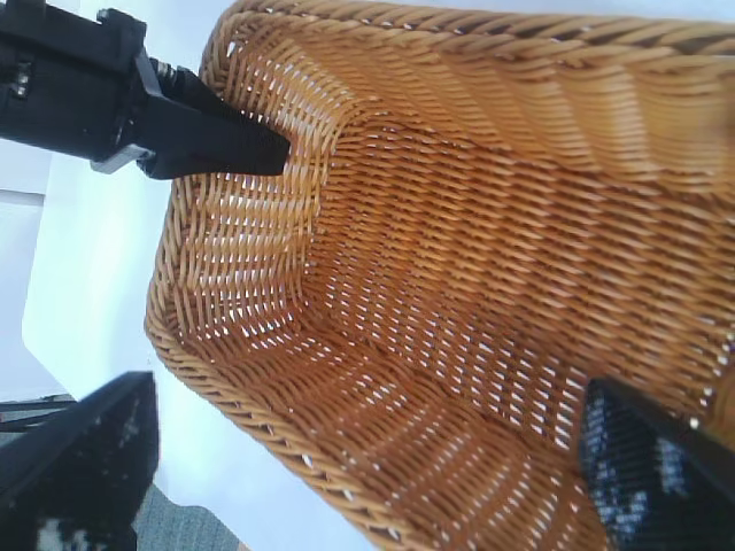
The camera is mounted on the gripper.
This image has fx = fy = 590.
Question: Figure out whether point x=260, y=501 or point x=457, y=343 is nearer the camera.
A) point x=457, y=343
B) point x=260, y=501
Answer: A) point x=457, y=343

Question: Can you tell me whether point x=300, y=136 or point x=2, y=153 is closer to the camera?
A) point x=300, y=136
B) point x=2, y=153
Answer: A) point x=300, y=136

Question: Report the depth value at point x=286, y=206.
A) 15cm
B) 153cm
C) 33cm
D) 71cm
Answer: C) 33cm

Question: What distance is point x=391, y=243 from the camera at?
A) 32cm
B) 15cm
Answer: A) 32cm

